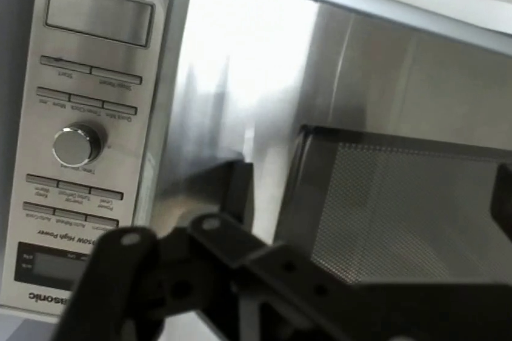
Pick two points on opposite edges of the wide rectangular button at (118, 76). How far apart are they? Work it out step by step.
True span ≈ 3.4 cm
Endpoints: (91, 70), (141, 81)
Span in the image = √((141 - 91)² + (81 - 70)²) = 51 px
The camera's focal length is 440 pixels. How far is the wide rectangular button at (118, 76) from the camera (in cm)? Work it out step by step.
Distance = focal length · true span / span in the image = 440 · 3.4 / 51 = 29.3 cm
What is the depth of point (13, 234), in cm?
32.1
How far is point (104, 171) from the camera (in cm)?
31.4
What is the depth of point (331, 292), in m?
0.083
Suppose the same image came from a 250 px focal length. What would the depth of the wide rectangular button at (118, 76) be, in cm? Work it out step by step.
Distance = focal length · true span / span in the image = 250 · 3.4 / 51 = 16.7 cm
